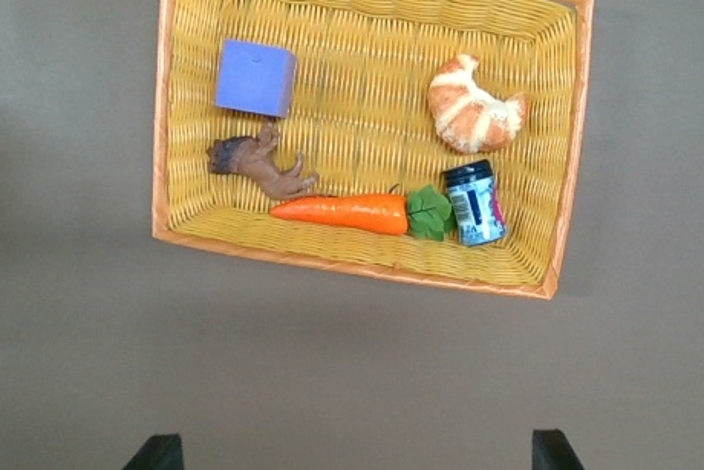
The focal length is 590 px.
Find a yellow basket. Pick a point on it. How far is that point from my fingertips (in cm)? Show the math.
Where the fingertips would meet: pixel (361, 440), depth ~ 16.4 cm
Yellow basket: pixel (371, 26), depth ~ 59.9 cm
Ahead = object depth - fingertip depth = 59.9 - 16.4 = 43.5 cm
Right of the fingertips ~ -1.9 cm
Down from the fingertips ~ -26.0 cm
Distance = sqrt(ahead**2 + right**2 + down**2) = sqrt(43.5**2 + (-1.9)**2 + (-26.0)**2) = 50.7 cm
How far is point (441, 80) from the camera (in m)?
0.574
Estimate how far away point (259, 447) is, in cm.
65.6
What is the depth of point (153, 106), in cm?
61.7
